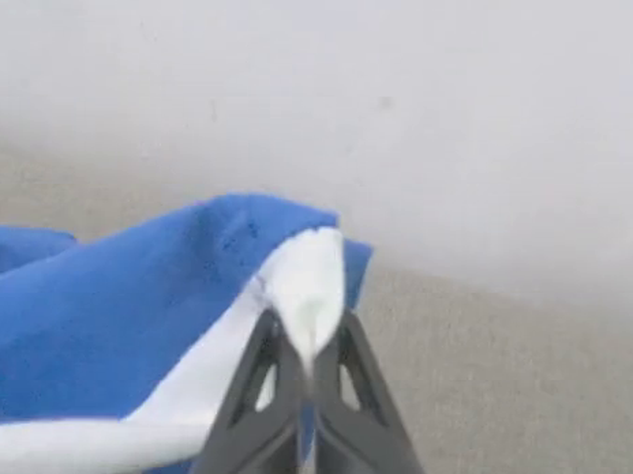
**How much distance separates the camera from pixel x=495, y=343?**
14.8 in, roughly.

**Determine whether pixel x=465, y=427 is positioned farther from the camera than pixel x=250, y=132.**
No

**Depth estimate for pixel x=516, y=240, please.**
21.1 in.

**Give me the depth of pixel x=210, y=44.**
Pixel x=210, y=44 sits about 18.4 in away.

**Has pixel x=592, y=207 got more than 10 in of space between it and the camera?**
Yes

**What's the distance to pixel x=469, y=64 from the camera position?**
The depth is 17.1 in.

